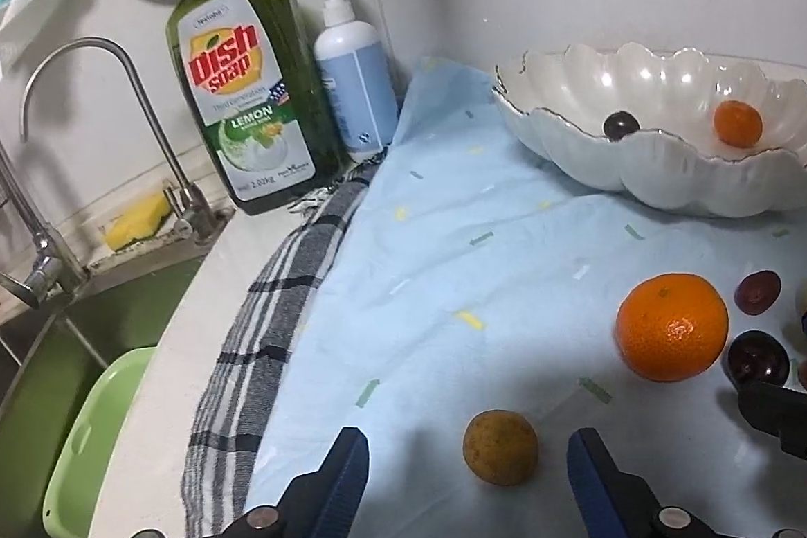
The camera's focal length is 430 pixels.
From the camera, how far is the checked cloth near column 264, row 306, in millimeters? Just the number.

237

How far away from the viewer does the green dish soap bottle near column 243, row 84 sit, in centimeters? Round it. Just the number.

26

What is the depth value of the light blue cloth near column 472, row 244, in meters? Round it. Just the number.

0.24

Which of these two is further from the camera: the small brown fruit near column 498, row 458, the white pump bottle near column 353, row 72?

white pump bottle

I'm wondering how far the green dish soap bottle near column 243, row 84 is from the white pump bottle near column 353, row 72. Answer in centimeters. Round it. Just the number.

9

